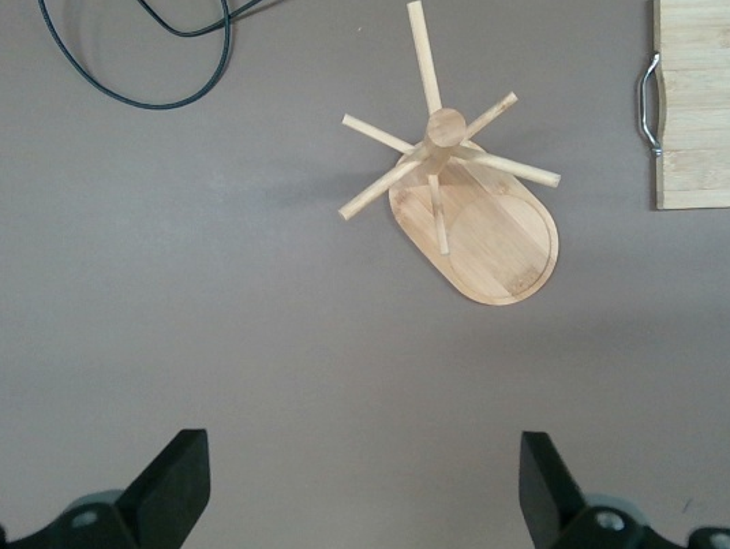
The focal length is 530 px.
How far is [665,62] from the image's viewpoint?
563mm

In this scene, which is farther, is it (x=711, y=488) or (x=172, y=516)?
(x=711, y=488)

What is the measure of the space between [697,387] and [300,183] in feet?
1.732

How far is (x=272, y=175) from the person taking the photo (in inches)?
24.41

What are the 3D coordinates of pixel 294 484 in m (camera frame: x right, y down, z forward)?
(-0.085, 0.253, 0.649)

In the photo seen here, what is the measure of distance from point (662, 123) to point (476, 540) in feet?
1.759

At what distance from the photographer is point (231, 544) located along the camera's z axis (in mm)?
660

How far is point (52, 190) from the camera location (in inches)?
25.15

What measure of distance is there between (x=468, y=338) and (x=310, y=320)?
188 millimetres

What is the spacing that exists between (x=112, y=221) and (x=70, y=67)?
0.603 feet

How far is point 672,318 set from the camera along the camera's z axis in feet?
1.972

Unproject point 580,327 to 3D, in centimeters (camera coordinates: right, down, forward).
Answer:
(25.4, 6.2, 60.9)

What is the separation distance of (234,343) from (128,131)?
0.276 m

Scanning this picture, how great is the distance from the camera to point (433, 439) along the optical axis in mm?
633

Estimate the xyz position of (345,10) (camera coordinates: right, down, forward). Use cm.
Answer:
(-2.2, -30.3, 59.9)

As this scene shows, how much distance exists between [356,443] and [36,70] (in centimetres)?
57.5

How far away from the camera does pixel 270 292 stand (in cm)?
63.2

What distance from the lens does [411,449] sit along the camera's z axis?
0.636 m

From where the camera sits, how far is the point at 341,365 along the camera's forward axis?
63.3 centimetres

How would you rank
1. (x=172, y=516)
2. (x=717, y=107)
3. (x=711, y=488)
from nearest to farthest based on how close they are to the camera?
(x=172, y=516) < (x=717, y=107) < (x=711, y=488)

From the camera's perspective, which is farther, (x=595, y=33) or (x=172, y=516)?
(x=595, y=33)

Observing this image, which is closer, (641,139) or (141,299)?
(641,139)

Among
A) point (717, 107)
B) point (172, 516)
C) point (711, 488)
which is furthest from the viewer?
point (711, 488)
